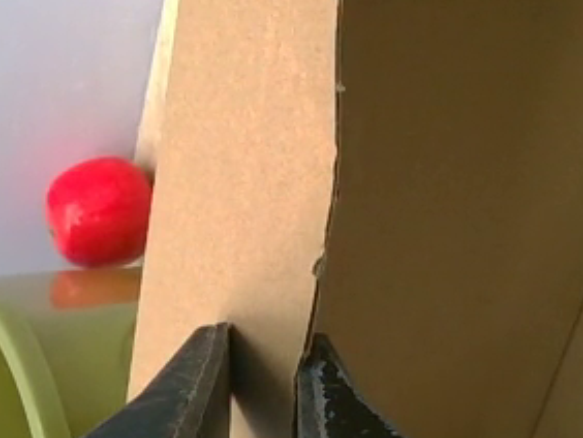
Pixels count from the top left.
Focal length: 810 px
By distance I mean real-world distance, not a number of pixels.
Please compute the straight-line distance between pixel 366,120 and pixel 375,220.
1.2 in
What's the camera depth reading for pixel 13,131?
21.3 in
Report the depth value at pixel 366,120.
7.8 in
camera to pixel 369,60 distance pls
7.5 in
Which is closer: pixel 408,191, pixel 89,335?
pixel 408,191
